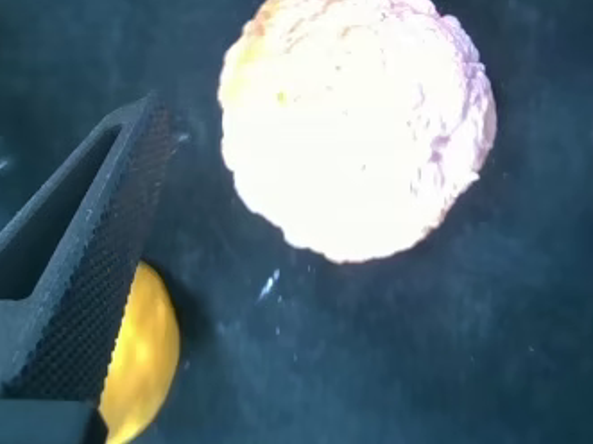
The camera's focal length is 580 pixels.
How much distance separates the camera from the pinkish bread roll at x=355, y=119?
Approx. 13.0 centimetres.
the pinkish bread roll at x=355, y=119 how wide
Approx. 6.7 centimetres.
